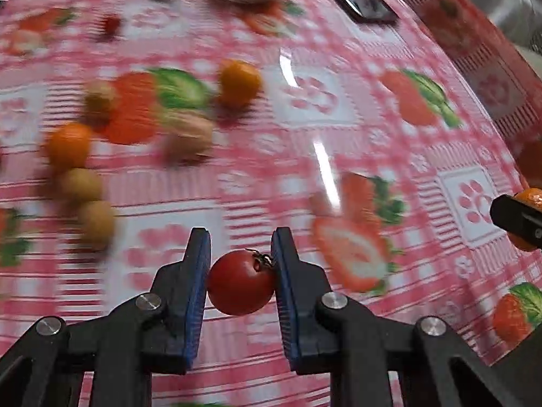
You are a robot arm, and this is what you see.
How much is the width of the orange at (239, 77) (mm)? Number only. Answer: 31
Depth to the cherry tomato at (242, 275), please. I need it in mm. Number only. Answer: 103
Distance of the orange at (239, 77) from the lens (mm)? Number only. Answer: 230
